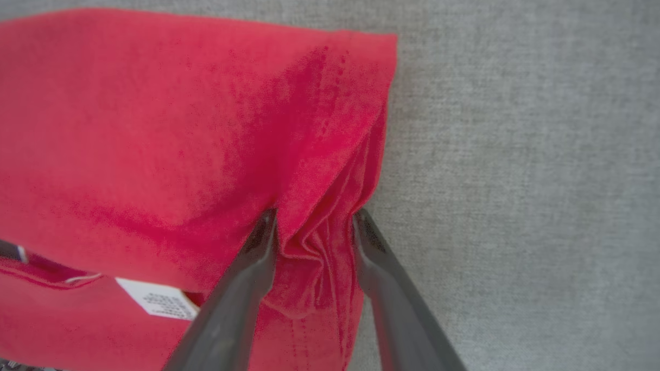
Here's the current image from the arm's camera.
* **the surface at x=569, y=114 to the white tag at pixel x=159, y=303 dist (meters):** 0.152
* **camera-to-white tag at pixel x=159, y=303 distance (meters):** 0.097
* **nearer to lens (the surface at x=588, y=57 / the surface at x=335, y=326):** surface at x=588, y=57
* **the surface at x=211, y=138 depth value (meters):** 0.083
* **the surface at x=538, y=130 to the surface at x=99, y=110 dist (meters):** 0.137
